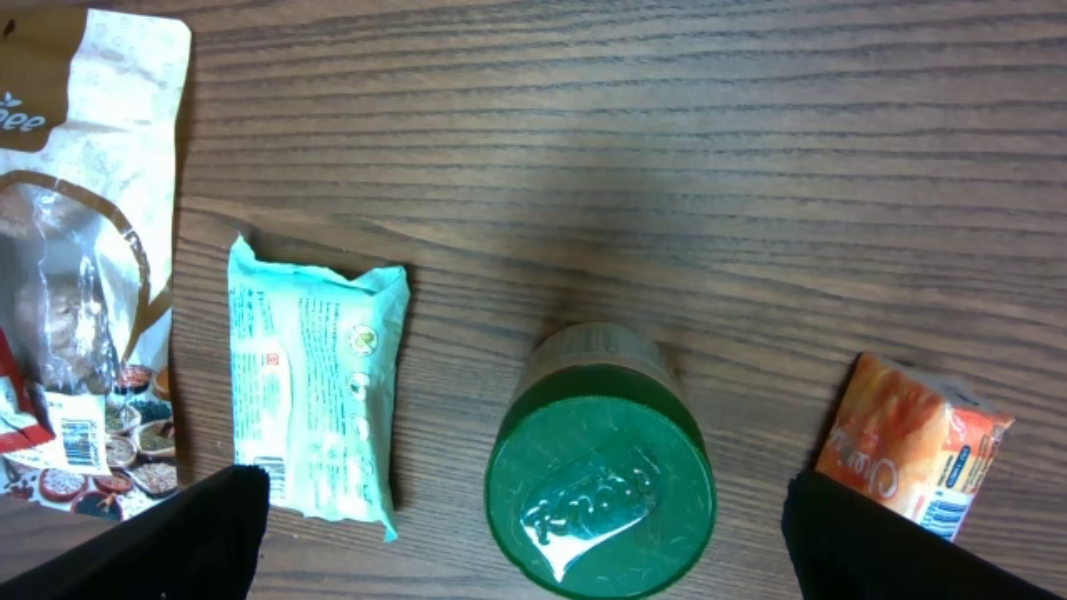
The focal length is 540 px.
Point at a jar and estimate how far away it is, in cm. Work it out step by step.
Position in the image: (602, 484)
Edge pixels: (489, 460), (707, 460)
Apparent size = 707 − 489 = 218 px
Real size ≈ 6.0 cm
Distance from the camera = focal length × real size / apparent size = 540 × 6.0 / 218 = 14.9 cm
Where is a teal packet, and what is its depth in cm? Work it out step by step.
Position in the image: (317, 384)
Edge pixels: (231, 385), (396, 394)
Apparent size = √((396 − 231)² + (394 − 385)²) = 165 px
Real size ≈ 7.0 cm
Distance from the camera = focal length × real size / apparent size = 540 × 7.0 / 165 = 22.9 cm
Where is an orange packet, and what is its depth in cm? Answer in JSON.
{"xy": [911, 442], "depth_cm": 17.2}
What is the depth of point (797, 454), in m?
0.226
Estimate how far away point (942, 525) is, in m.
0.169
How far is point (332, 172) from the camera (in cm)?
22.9
